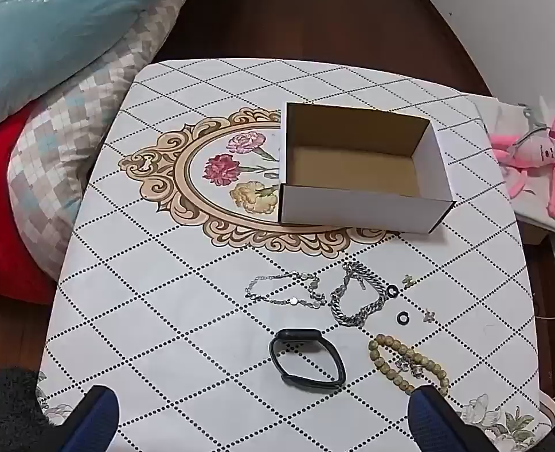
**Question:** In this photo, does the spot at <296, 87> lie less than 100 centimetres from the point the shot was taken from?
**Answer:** Yes.

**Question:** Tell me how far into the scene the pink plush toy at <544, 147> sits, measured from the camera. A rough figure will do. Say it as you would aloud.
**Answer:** Seventy-three centimetres.

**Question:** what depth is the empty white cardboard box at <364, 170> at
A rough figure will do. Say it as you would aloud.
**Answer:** Forty-two centimetres.

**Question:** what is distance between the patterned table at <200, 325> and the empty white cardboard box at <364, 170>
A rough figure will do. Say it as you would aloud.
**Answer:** Twenty-seven centimetres.

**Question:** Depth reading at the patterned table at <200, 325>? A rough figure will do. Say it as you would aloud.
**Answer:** Thirty-three centimetres.

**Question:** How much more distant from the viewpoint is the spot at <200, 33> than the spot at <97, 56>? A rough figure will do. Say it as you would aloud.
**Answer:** Eighty-five centimetres.

